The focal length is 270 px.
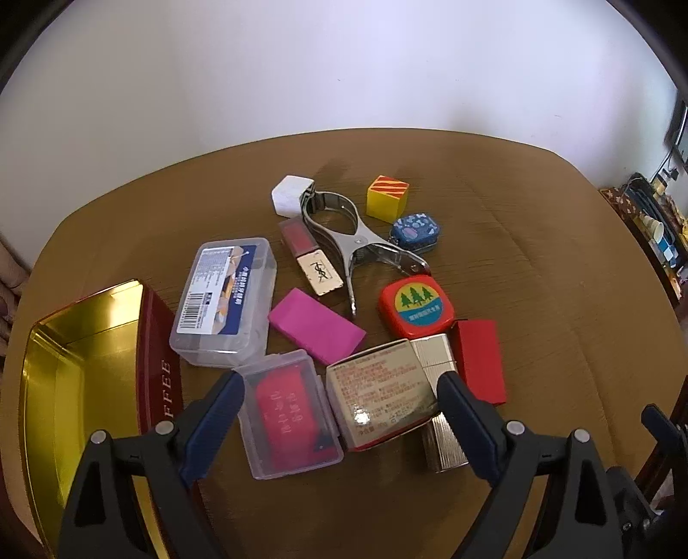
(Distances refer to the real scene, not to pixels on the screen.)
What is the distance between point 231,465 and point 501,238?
0.964ft

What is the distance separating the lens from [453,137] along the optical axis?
1.165 feet

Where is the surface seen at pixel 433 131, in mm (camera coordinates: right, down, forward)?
(160, -280, 363)

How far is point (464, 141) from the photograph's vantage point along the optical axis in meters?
0.349

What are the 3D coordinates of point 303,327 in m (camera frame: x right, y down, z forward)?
(-0.023, 0.019, 0.162)

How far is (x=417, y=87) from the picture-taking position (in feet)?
0.968

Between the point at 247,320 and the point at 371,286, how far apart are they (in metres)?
0.090

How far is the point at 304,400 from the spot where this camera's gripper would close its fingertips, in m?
0.029

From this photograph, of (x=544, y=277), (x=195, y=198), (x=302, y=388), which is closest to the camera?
(x=302, y=388)

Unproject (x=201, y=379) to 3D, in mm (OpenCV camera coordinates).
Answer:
(-98, 59, 160)

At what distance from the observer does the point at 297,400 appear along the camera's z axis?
13.3 cm

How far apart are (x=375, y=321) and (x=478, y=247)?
0.125 m

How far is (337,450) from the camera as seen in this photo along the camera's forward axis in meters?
0.120

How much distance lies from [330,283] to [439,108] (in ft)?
1.251

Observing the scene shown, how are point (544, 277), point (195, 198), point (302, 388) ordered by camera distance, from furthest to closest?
point (195, 198) > point (544, 277) > point (302, 388)

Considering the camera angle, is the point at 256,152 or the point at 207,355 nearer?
the point at 207,355

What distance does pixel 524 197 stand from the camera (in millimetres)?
265

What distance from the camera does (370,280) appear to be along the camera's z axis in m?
0.192

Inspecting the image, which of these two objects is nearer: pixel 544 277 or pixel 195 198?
pixel 544 277

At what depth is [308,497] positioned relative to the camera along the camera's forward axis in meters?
0.119

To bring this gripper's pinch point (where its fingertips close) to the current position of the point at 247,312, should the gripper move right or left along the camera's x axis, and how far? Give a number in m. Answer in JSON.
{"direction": "left", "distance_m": 0.055}

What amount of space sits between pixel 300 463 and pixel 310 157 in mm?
336

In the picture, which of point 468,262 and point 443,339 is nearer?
point 443,339

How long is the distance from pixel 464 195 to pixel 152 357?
12.75 inches

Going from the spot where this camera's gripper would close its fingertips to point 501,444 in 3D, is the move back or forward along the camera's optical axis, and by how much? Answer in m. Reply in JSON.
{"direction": "back", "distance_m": 0.072}

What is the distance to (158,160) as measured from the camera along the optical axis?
0.307 metres

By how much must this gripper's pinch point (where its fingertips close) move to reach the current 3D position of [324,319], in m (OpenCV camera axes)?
(-0.010, -0.020, 0.034)
